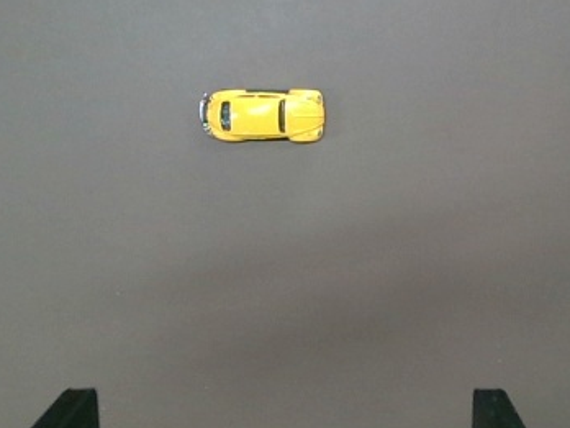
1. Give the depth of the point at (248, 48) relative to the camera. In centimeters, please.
approximately 57.3 centimeters
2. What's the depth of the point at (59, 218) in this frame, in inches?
approximately 24.1 inches
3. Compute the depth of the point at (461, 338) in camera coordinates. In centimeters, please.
approximately 62.5 centimeters
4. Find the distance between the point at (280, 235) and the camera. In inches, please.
approximately 24.0 inches
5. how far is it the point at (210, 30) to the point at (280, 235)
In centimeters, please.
approximately 20.1 centimeters
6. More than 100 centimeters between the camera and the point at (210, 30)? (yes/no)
no
